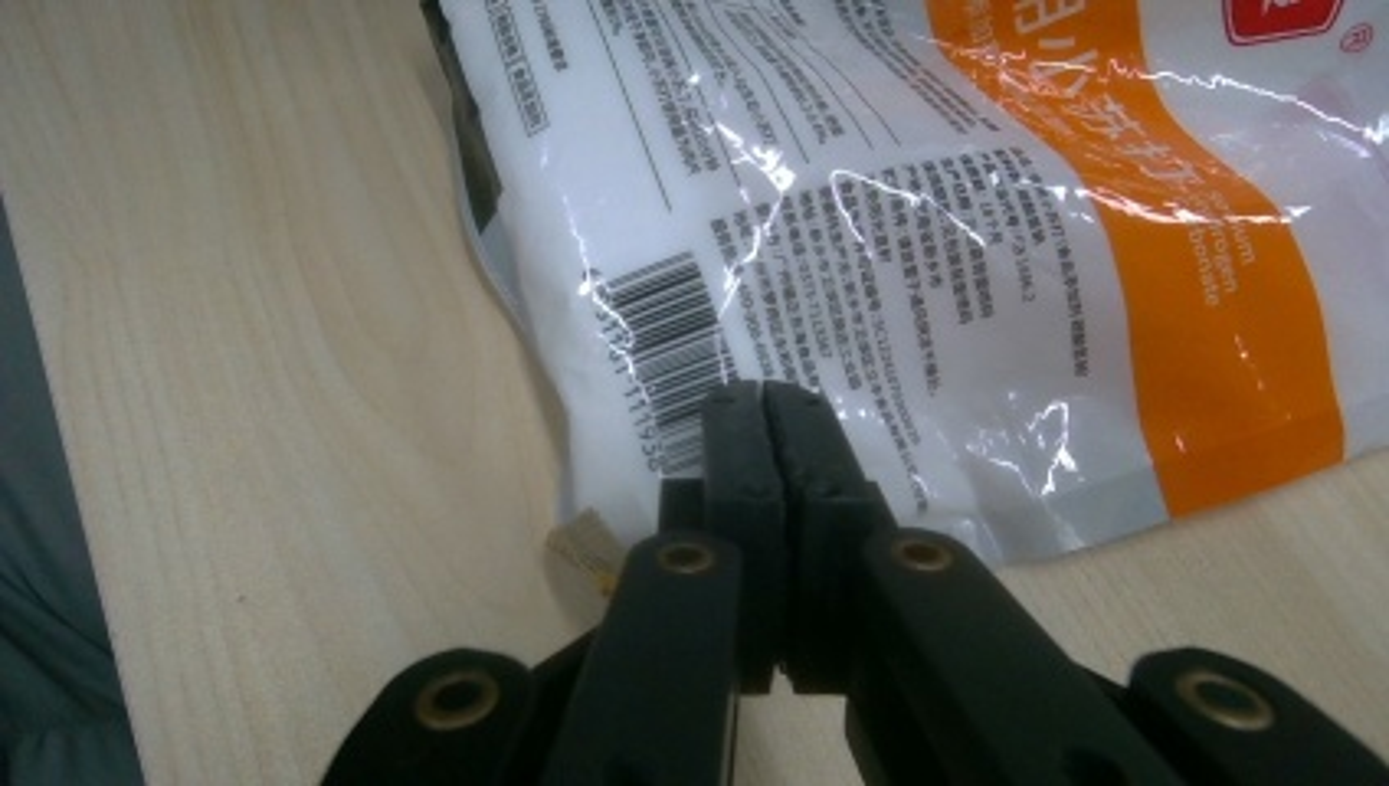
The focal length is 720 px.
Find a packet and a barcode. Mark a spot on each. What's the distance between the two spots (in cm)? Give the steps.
Packet: at (1000, 217), depth ≈ 12.9 cm
Barcode: at (656, 296), depth ≈ 12.4 cm
Offset in the image plane ≈ 6.4 cm
Depth offset = 12.9 - 12.4 = 0.5 cm
Total distance = sqrt(offset in the image plane^2 + depth offset^2) = sqrt(6.4^2 + 0.5^2) = 6.4 cm
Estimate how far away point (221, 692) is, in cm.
11.6
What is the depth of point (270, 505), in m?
0.127
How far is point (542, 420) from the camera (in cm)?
13.4
